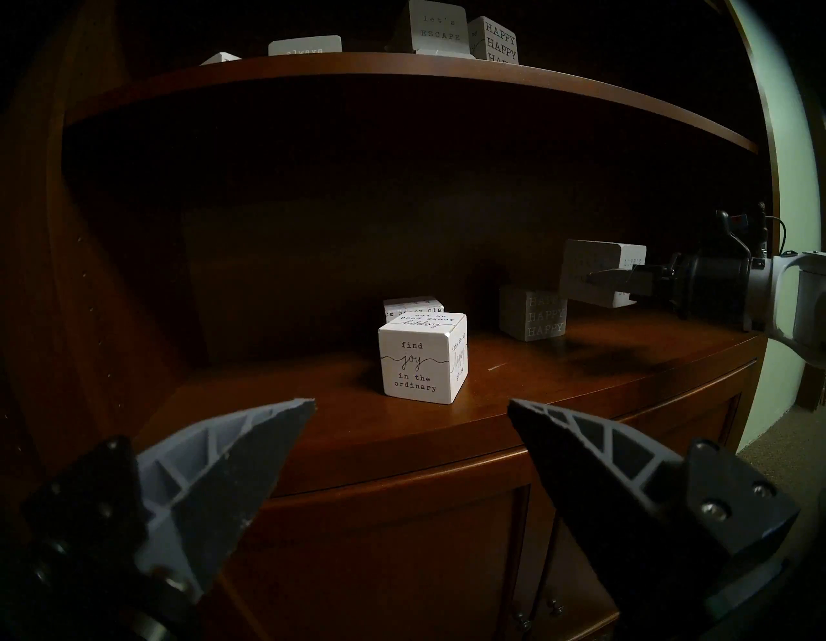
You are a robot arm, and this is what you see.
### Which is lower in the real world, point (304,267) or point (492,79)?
point (304,267)

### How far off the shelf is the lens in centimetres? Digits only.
16.6

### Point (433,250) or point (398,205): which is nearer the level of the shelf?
point (433,250)

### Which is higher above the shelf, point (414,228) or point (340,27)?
point (340,27)

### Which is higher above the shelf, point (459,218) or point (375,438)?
point (459,218)

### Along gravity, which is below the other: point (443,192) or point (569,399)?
point (569,399)

